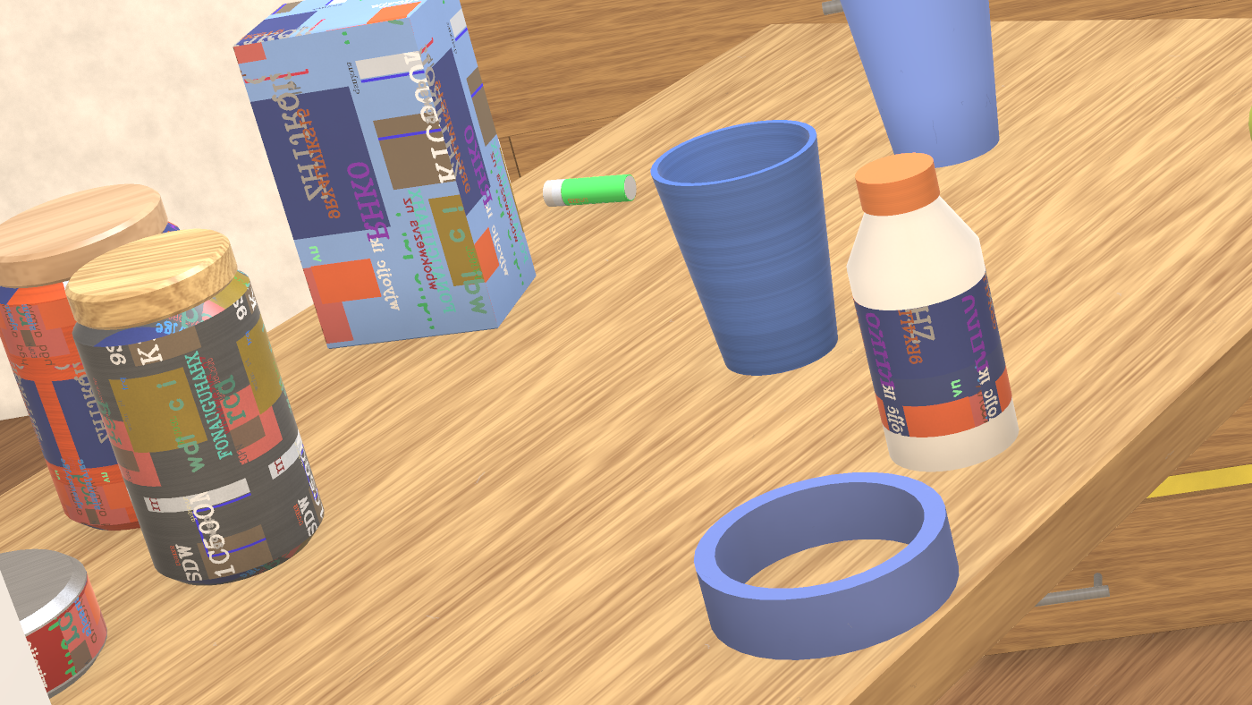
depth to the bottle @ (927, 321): 0.983 metres
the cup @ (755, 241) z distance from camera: 1.100 metres
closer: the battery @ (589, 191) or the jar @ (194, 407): The jar
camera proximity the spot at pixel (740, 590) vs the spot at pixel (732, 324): The spot at pixel (740, 590)
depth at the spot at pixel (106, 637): 1.045 metres
